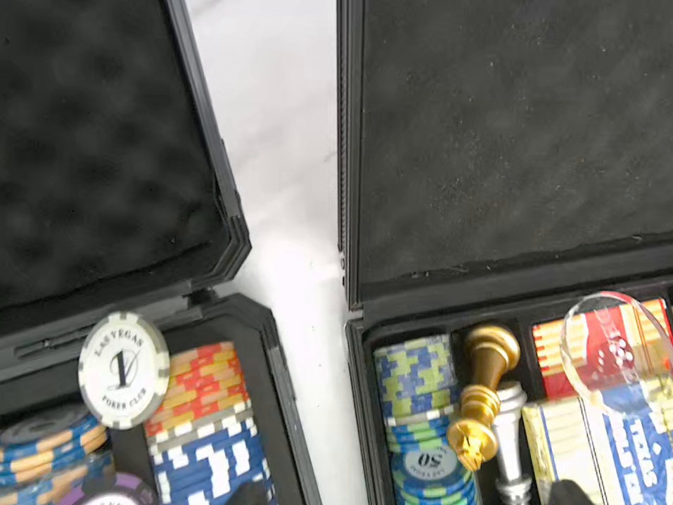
Looking at this photo, what's the depth of the spot at (x=422, y=19)? Tell me briefly.

Depth: 17.4 centimetres.

Which is at a greater distance from the camera, the spot at (x=397, y=156) or the spot at (x=280, y=95)? Tell me briefly.

The more distant is the spot at (x=280, y=95).

how far the spot at (x=262, y=131) from the spot at (x=422, y=19)
Tell me briefly.

12.9 centimetres or so.

please estimate depth for the spot at (x=555, y=319)
Tell me briefly.

Roughly 24.8 centimetres.

From the camera, how far is the spot at (x=262, y=131)? Tell me briefly.

About 27.8 centimetres.

How far away does the spot at (x=183, y=264) sit from the point where this was shot? Tell me briefly.

Estimated at 21.7 centimetres.

Compute the norm of the vector from the spot at (x=365, y=164) to the spot at (x=280, y=95). Tell me briefly.

10.4 centimetres

